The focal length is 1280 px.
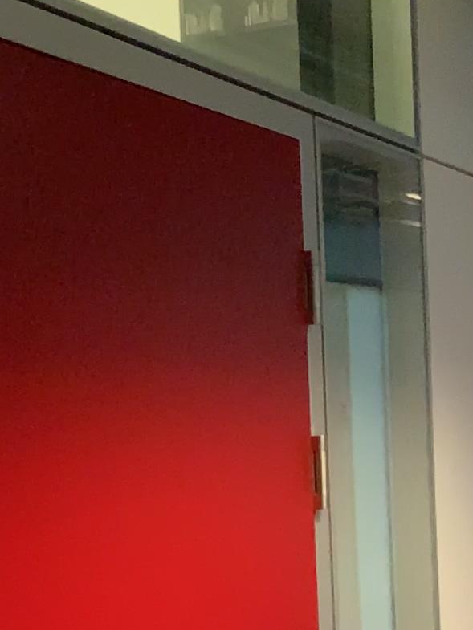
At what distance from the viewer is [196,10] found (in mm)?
2421

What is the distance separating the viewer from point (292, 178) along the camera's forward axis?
2.08 meters

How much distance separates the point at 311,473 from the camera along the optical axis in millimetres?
2141

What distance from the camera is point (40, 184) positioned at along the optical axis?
1511mm

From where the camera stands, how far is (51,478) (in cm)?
150

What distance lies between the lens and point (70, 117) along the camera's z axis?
1.57 metres

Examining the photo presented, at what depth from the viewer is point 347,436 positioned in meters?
2.46

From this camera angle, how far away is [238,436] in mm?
1888

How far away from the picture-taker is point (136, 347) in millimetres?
1663
